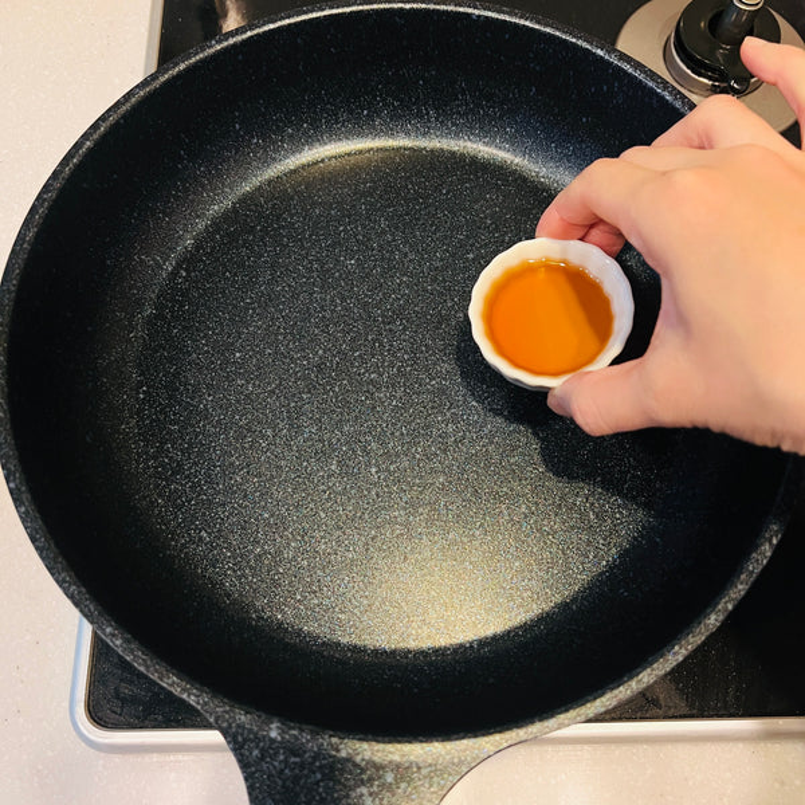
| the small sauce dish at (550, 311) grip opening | 6.3 centimetres |
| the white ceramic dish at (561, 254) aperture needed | 6.2 centimetres |
